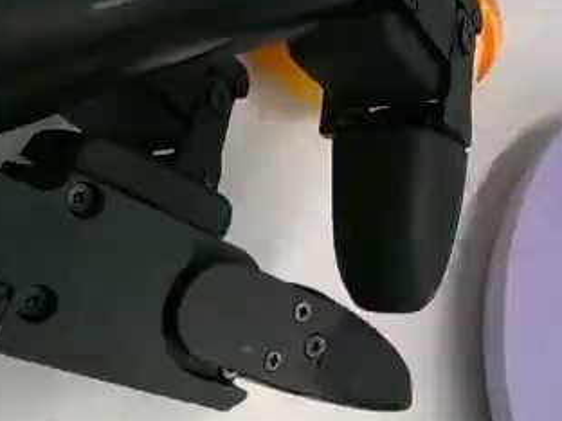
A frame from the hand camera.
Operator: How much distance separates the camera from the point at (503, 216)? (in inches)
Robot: 10
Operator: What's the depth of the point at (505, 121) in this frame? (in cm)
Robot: 26
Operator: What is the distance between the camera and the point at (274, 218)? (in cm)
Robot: 21
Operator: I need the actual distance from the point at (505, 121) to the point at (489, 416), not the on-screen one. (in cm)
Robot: 11
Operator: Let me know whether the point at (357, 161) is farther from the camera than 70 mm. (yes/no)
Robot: Yes.
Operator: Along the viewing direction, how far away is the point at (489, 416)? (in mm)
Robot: 239
